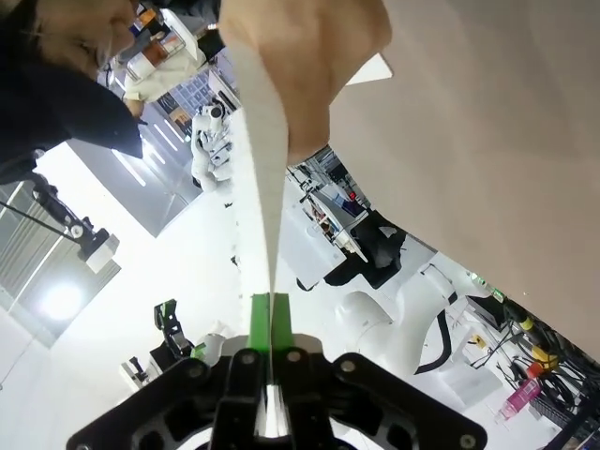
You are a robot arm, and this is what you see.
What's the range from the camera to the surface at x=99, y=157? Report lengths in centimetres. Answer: 343 centimetres
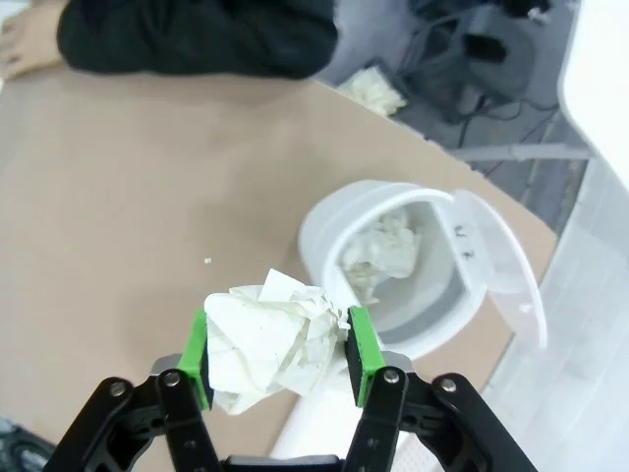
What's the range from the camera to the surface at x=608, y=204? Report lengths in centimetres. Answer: 124 centimetres
